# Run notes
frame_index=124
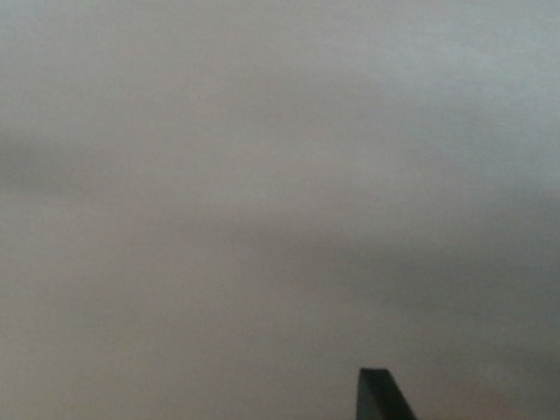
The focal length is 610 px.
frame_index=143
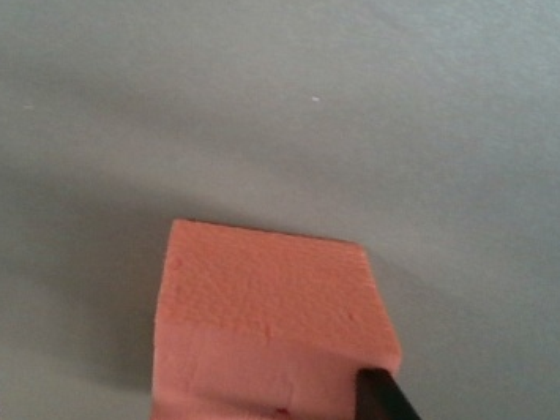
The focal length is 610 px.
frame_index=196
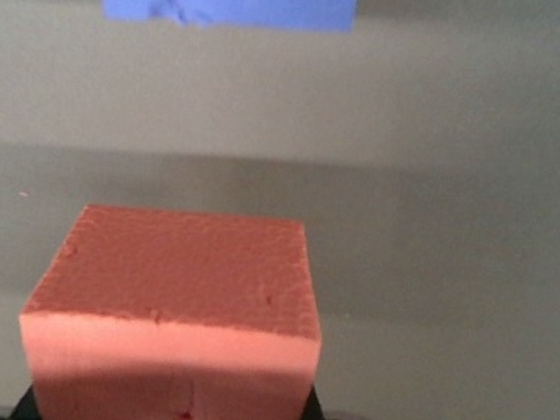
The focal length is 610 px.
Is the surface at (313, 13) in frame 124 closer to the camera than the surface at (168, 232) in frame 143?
no
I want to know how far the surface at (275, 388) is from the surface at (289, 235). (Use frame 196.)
4.3 centimetres
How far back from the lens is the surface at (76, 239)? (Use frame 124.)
35.4 centimetres
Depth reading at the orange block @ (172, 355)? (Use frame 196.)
11.1 centimetres
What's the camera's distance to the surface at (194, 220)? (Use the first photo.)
36.0 centimetres
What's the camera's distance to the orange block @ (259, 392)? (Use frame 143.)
14.7 centimetres
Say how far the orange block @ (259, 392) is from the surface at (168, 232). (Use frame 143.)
6.2 centimetres
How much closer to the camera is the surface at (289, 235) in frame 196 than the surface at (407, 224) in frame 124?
23.0 centimetres
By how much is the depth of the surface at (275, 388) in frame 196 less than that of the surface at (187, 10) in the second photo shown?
4.9 centimetres
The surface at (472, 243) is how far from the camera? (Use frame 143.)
19.1 centimetres
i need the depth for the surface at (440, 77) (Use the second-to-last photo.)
17.4 centimetres
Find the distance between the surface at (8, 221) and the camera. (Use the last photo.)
23.2 centimetres
